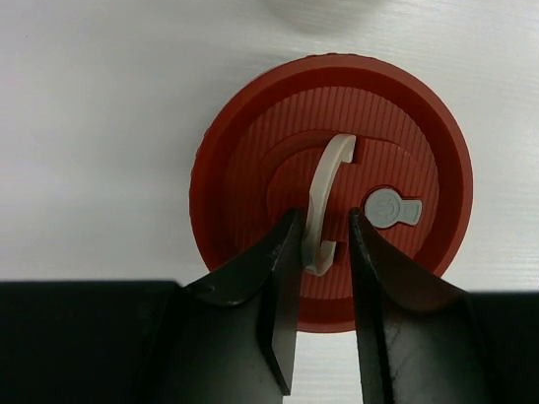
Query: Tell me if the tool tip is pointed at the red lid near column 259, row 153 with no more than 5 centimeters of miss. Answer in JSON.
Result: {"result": true}
